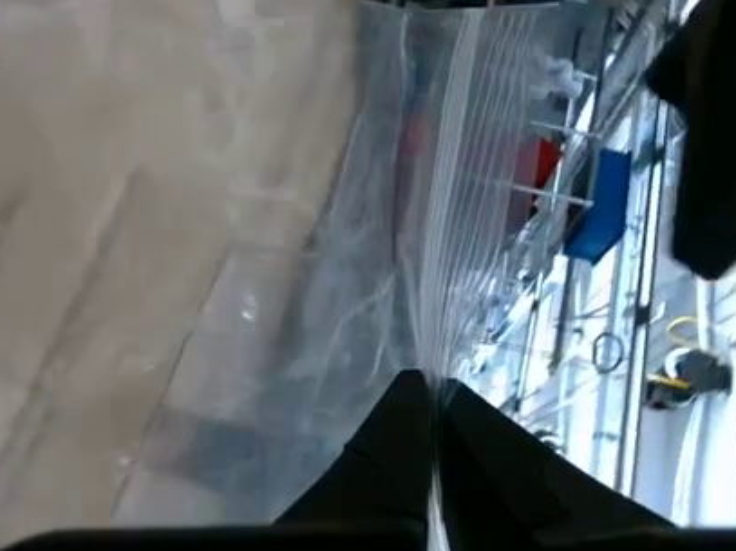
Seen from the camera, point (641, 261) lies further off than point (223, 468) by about 3.54 m.
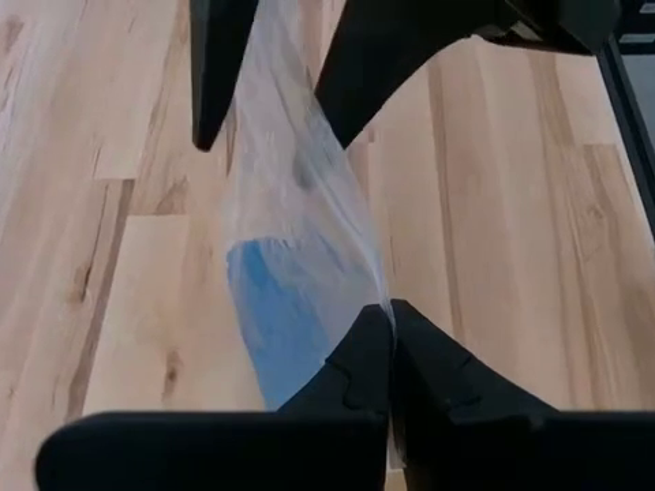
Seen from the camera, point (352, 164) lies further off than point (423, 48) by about 0.20 m.
